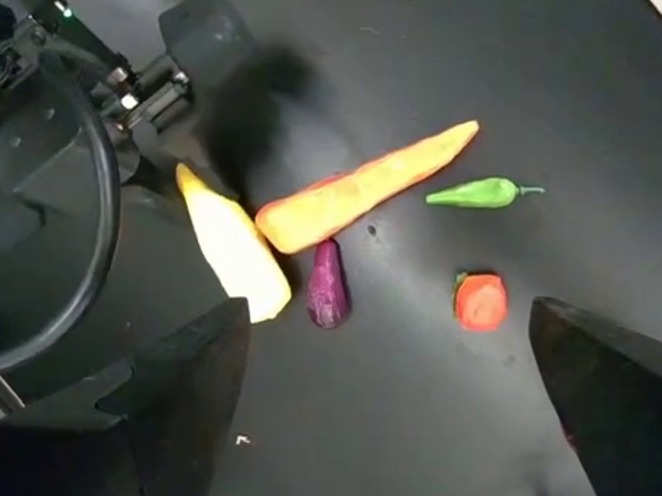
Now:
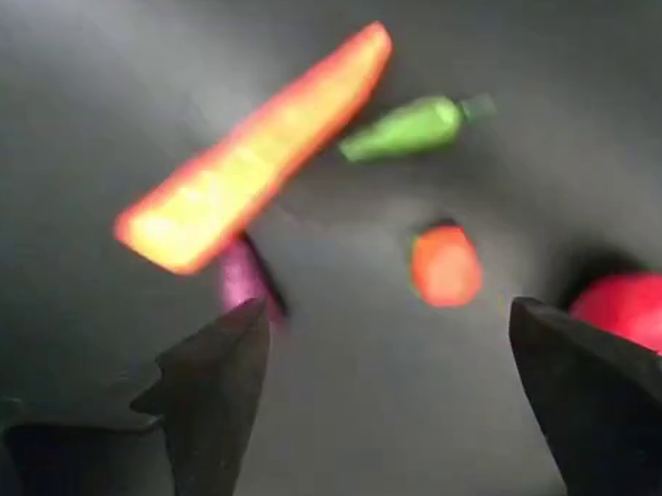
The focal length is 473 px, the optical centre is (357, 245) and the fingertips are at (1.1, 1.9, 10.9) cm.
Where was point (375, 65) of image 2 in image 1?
[463, 142]
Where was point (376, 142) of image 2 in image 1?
[449, 194]
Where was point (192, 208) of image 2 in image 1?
[312, 210]
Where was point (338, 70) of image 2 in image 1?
[438, 140]
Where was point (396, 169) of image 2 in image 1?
[460, 219]
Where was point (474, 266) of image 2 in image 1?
[504, 305]
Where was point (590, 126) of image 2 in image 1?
[619, 222]
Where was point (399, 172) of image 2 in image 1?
[462, 222]
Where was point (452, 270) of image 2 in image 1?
[486, 304]
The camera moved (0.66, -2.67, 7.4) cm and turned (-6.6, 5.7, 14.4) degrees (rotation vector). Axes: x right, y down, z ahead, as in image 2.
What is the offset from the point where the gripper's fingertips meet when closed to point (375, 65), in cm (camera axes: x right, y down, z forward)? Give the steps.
Match in image 1: (463, 142)
Lens distortion: small
Corrected for the turn = (463, 142) rotated by (6.6, -5.7, -14.4) degrees = (382, 68)
Parallax in x = 382 - 375 = 7 px, too small to triangulate
Depth by eye ~ 20.0 cm
Right of the camera = (x - centre x) * depth / focal length = (375 - 357) * 20.0 / 473 = 0.8 cm
Down from the camera = (y - centre y) * depth / focal length = (65 - 245) * 20.0 / 473 = -7.6 cm
Offset = (right, down, depth) - fingertips = (0.8, -7.6, 20.0) - (1.1, 1.9, 10.9) = (-0.3, -9.5, 9.1) cm
If I closed now, would that point be between the fingertips? no
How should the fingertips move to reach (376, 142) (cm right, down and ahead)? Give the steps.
Match in image 1: (449, 194)
Lens distortion: small
Corrected for the turn = (449, 194) rotated by (6.6, -5.7, -14.4) degrees = (380, 124)
Parallax in y = 124 - 142 = -18 px
Pixels from centre = 124 - 245 = -121 px
Depth = (focal length * move down - pixels from centre * move ahead) / parallax = (473 * (-2.67) - (-121) * 7.4) / (-18) = (-1262.91 - (-895.4)) / (-18) = -367.51 / (-18) = 20.4 cm
Right of the camera = (x - centre x) * depth / focal length = (376 - 357) * 20.4 / 473 = 0.8 cm
Down from the camera = (y - centre y) * depth / focal length = (142 - 245) * 20.4 / 473 = -4.4 cm
Offset = (right, down, depth) - fingertips = (0.8, -4.4, 20.4) - (1.1, 1.9, 10.9) = (-0.3, -6.3, 9.5) cm
If I closed now, would that point be between the fingertips? no
